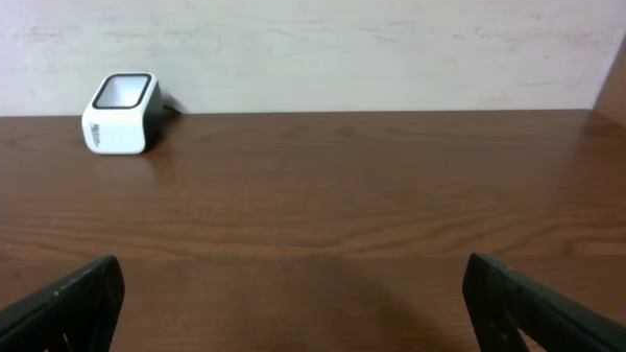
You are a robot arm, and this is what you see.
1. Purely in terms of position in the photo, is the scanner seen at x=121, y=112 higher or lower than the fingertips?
higher
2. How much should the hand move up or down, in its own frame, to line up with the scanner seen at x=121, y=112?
down: 2.3 inches
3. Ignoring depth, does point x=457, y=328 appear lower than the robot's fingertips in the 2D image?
yes
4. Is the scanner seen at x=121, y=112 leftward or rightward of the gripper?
left
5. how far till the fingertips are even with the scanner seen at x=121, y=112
14.8 inches
